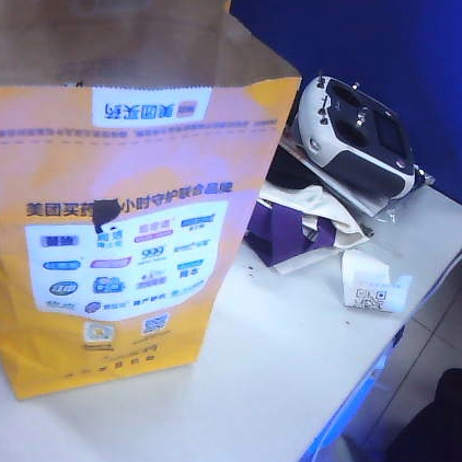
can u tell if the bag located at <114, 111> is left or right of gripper left
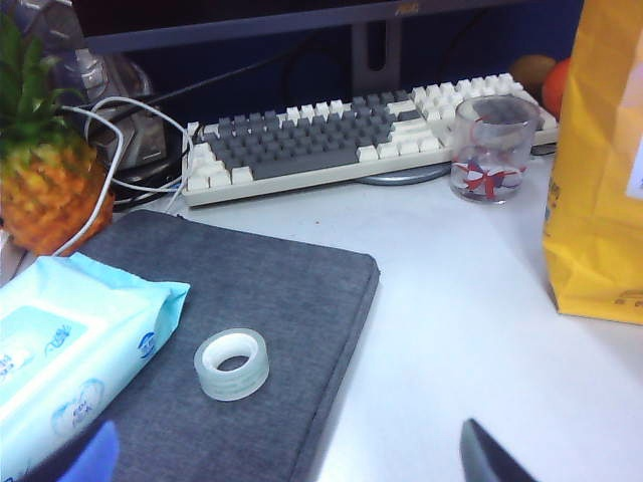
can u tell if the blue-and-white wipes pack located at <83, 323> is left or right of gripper left
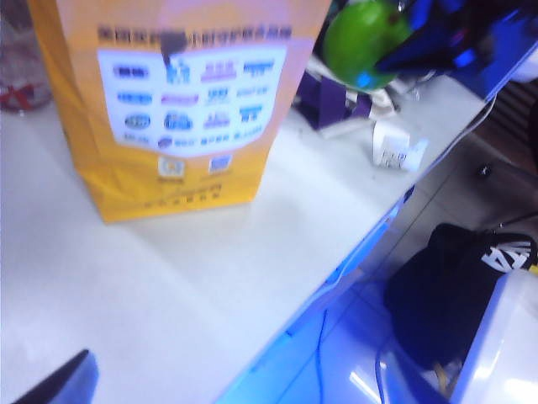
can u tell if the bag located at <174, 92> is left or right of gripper left
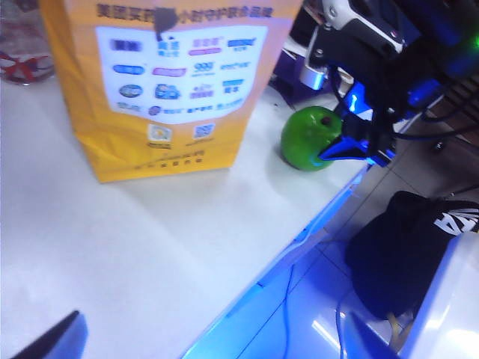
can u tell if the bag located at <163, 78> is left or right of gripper left
